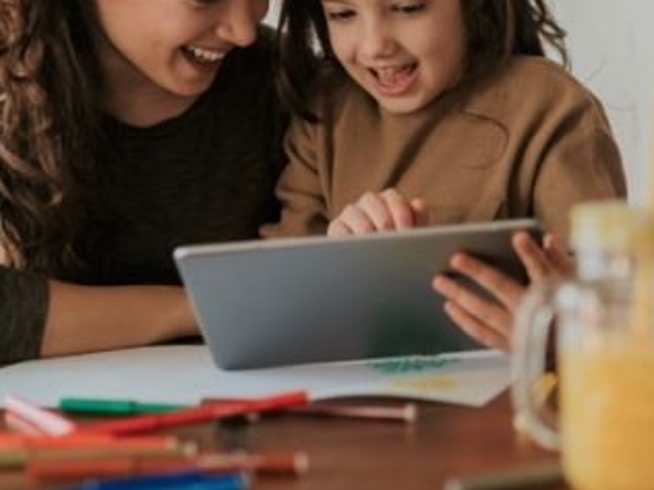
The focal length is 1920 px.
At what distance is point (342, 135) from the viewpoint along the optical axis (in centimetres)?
180

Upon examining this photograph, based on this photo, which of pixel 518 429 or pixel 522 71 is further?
pixel 522 71

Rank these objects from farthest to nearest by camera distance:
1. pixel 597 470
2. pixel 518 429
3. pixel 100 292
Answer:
pixel 100 292
pixel 518 429
pixel 597 470

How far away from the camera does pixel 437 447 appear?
104 centimetres

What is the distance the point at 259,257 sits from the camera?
1264mm

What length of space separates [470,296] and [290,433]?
23 cm

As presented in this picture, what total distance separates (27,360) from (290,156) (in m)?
0.41

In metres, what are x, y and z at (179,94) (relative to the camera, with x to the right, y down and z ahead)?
(-0.14, -0.14, 1.80)

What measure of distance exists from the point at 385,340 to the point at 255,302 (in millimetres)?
105

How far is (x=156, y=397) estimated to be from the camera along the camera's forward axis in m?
1.25

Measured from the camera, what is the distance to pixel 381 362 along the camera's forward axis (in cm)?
136

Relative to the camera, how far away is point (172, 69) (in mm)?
1737

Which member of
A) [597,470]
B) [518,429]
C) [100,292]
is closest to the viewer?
[597,470]

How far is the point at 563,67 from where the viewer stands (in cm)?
182

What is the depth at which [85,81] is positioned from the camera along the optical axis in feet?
5.73

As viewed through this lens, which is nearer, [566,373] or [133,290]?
[566,373]

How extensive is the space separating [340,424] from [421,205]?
0.36m

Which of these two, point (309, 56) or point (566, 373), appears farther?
point (309, 56)

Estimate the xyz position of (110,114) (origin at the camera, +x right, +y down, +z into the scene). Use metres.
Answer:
(-0.20, -0.12, 1.82)

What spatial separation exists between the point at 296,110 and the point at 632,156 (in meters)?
1.60

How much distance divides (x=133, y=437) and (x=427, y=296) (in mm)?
282

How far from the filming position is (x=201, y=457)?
3.37 ft

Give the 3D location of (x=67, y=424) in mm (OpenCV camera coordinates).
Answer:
(-146, 102, 1111)
